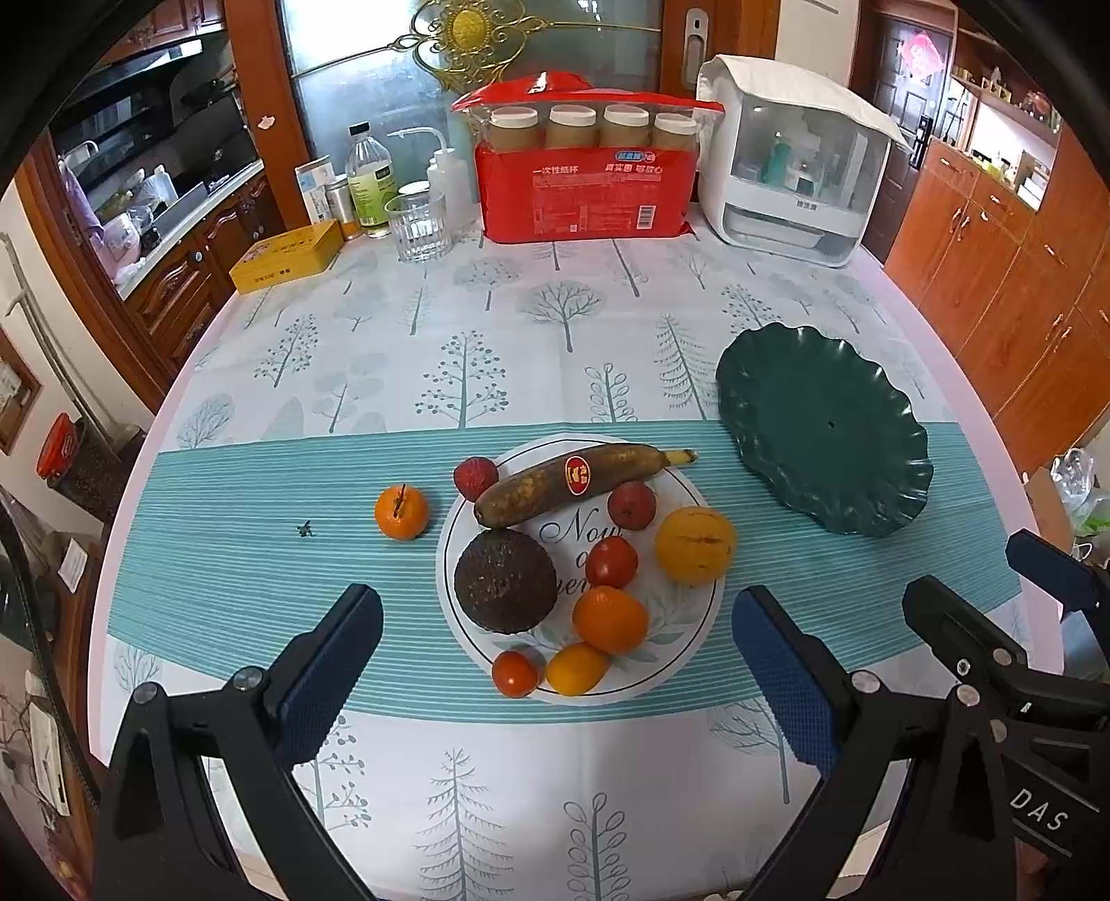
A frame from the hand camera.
Q: Is the green scalloped plate near (815, 417) farther from the left or right edge of the photo?
A: left
Q: Someone directly behind the camera, looking where it looks, wants to face the white container near (796, 157). Should they turn left or right?
A: right
Q: To slip past the yellow box near (302, 251) without contact, should the gripper travel along the right or left part of the frame?
A: right
Q: If the photo were rotated 360 degrees, which side would the yellow box near (302, 251) end up on, right or left?
A: left
